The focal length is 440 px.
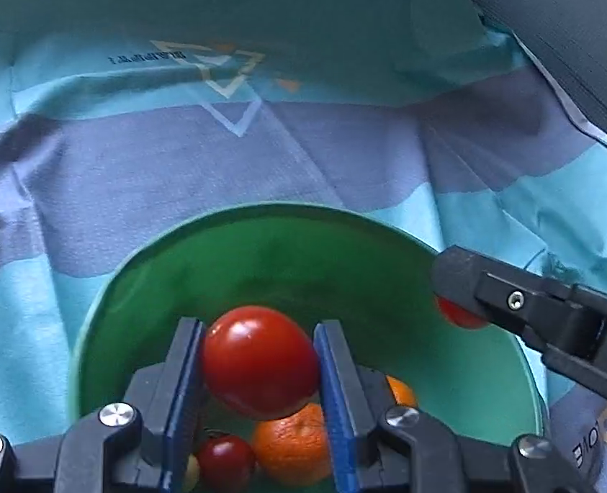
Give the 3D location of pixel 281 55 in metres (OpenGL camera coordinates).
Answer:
(-0.025, 0.242, -0.523)

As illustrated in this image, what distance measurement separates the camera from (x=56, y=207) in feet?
0.884

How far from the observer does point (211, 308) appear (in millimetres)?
248

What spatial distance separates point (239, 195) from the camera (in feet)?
1.102

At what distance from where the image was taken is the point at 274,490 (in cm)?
19.8

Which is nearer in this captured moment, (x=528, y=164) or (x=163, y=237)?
(x=163, y=237)

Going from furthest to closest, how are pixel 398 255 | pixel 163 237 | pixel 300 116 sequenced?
pixel 300 116 > pixel 398 255 > pixel 163 237

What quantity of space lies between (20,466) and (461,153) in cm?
54.4

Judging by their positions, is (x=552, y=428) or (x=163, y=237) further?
(x=552, y=428)

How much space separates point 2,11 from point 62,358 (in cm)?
42.2

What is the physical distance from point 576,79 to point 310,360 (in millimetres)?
648

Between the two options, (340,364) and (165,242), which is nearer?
(340,364)

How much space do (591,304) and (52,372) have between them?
0.207 m

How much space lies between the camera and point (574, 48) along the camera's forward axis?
535 millimetres

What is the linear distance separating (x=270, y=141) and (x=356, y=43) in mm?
262

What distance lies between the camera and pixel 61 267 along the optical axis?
240 millimetres

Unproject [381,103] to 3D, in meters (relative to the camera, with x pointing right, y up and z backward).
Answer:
(0.103, 0.182, -0.540)

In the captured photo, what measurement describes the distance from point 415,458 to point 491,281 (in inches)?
2.61

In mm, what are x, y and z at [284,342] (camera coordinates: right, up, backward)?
(-4, -24, -106)

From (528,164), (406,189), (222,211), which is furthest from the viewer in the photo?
(528,164)

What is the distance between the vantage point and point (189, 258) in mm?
215

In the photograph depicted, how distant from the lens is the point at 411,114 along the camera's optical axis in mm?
541

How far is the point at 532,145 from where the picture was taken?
53.1 centimetres
